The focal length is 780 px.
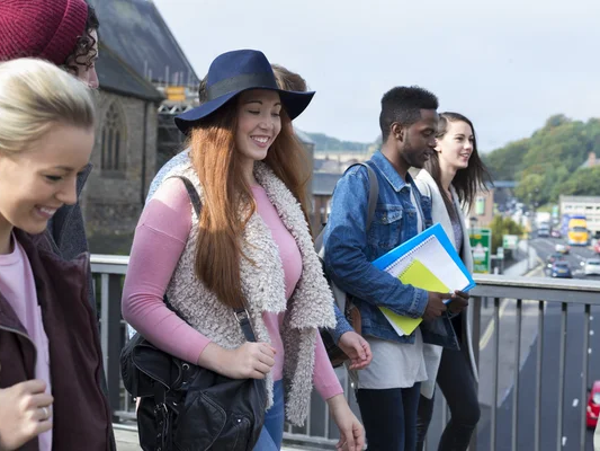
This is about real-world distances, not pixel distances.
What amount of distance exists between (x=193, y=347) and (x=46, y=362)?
0.55 meters

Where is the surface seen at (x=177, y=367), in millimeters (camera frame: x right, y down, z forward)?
(-301, 346, 1914)

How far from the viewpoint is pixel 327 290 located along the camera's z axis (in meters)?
2.19

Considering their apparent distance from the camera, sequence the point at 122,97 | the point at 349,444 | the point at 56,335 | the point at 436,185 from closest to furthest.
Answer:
the point at 56,335
the point at 349,444
the point at 436,185
the point at 122,97

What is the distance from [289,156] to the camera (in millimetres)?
2319

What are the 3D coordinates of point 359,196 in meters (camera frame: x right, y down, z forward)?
(0.22, -0.11, 2.89)

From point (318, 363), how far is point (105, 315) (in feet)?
7.71

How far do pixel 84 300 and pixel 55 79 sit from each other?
405mm

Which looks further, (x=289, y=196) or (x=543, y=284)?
(x=543, y=284)

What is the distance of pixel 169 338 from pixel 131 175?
45.7 meters

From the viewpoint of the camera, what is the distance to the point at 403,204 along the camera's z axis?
3.02 metres

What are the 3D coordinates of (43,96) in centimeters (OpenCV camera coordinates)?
(-41, -21, 125)

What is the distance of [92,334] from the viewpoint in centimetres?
145

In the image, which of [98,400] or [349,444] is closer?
[98,400]

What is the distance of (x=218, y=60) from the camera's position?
7.04 feet

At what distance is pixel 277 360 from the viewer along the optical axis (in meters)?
2.11

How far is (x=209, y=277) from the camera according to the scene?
75.7 inches

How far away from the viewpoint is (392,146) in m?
3.13

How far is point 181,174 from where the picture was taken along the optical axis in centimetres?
202

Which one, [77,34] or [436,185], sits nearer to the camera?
[77,34]

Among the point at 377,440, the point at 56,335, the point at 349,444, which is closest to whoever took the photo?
the point at 56,335

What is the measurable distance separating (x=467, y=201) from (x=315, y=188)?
73316mm

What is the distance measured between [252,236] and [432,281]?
1.19m
